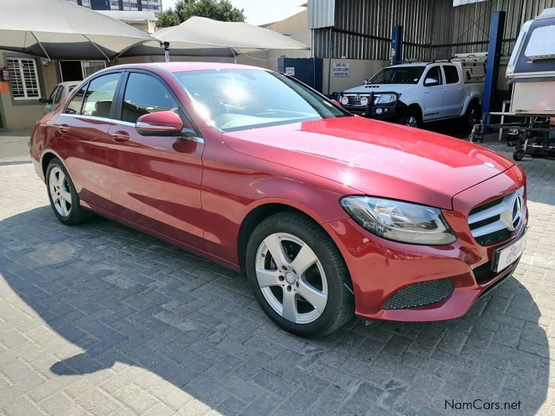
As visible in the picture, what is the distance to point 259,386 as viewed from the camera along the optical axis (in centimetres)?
238

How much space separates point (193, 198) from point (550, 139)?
7087 mm

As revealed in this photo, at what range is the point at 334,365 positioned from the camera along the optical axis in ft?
8.32

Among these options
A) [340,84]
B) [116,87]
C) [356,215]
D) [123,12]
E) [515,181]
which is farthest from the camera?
[123,12]

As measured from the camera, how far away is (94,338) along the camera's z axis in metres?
2.85

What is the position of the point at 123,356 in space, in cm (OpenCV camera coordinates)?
(-91, 88, 266)

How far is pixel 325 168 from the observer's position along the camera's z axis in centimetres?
252

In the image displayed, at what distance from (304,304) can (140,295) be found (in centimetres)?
134

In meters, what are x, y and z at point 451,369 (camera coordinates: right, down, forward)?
(0.96, 0.89, 2.47)

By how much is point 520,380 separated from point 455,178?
111 centimetres

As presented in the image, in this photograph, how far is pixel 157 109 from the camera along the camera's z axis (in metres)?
3.57

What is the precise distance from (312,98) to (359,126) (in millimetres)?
788

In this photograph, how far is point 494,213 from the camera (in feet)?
8.35

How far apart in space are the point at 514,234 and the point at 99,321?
2723 mm

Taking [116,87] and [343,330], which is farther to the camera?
[116,87]

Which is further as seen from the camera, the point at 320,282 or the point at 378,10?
the point at 378,10

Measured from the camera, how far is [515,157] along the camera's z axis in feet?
27.1

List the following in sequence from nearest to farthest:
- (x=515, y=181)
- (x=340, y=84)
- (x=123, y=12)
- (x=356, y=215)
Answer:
(x=356, y=215) < (x=515, y=181) < (x=340, y=84) < (x=123, y=12)

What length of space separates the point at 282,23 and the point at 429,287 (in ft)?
107

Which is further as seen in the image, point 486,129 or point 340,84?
point 340,84

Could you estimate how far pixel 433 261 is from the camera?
2.27 m

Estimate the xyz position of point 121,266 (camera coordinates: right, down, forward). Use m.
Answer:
(-1.36, 0.51, 3.92)

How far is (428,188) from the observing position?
2.35 meters
